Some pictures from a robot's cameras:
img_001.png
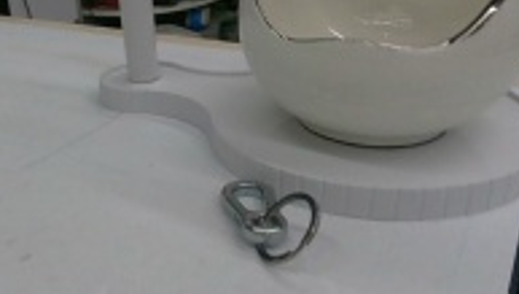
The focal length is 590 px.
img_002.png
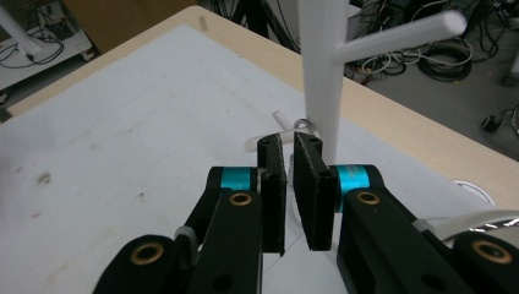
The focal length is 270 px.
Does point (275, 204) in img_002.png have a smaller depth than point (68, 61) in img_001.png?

yep

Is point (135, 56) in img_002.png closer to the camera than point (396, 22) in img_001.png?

nope

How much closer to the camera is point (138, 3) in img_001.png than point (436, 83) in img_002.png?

102.7 centimetres

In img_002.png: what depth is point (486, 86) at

roughly 132.1 centimetres

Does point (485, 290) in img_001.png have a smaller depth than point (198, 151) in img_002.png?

yep

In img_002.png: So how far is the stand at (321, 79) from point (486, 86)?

roughly 165.1 centimetres

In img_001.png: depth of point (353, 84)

roughly 24.8 centimetres

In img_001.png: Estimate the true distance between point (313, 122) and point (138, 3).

roughly 14.3 centimetres

